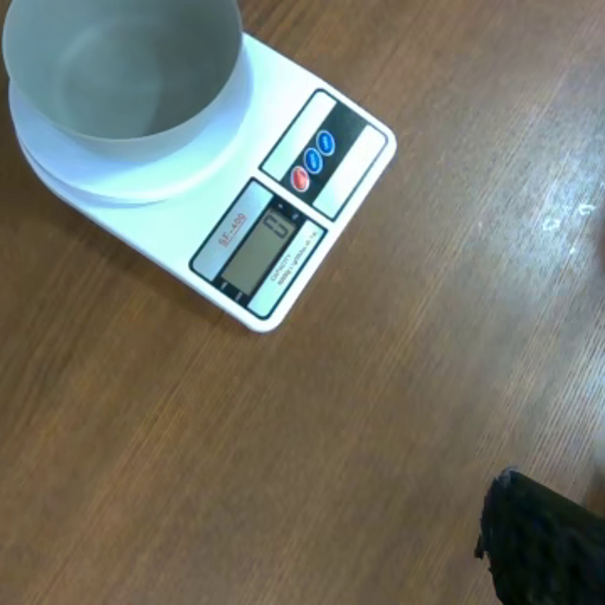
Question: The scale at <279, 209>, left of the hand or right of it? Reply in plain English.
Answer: Relative to my fingers, the scale at <279, 209> is on my right.

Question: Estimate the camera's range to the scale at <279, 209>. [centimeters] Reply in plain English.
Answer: From the look of it, the scale at <279, 209> is 32.3 cm from the camera.

